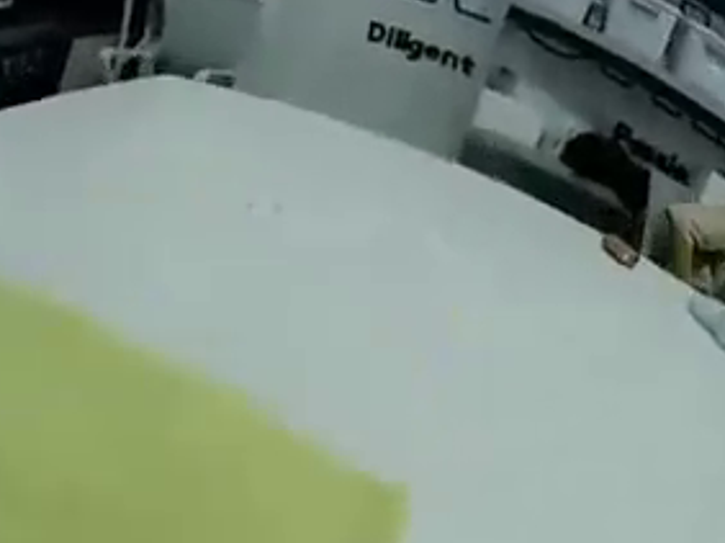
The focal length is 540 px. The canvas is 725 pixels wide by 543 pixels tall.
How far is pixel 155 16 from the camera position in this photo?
229.6 centimetres

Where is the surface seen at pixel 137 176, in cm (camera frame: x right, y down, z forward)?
(-24.6, -11.4, 57.0)

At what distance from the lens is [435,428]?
13.89 inches

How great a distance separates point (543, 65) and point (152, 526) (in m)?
2.656

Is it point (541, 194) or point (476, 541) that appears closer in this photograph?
point (476, 541)

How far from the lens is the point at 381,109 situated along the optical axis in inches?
104.94

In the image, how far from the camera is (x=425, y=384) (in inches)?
15.45

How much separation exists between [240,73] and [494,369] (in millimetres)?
2162

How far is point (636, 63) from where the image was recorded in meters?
1.778

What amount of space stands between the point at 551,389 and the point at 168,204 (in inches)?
15.90

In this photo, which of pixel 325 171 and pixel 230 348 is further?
pixel 325 171

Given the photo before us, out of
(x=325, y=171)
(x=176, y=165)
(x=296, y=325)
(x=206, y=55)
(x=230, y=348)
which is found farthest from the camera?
(x=206, y=55)

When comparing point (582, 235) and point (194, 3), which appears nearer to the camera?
point (582, 235)

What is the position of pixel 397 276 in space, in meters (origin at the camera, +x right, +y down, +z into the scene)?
(0.034, 0.005, 0.535)

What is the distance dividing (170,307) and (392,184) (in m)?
0.493

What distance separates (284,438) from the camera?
29.5 cm

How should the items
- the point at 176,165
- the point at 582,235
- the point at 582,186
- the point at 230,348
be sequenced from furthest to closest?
the point at 582,186
the point at 582,235
the point at 176,165
the point at 230,348

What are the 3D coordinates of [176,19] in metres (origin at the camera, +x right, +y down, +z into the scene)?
(-0.774, -1.199, 2.218)

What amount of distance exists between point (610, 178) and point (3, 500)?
2197 millimetres

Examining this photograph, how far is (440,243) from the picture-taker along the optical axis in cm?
65.7

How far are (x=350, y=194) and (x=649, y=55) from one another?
1.729 meters

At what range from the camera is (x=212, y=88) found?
1093mm

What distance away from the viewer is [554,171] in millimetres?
2020
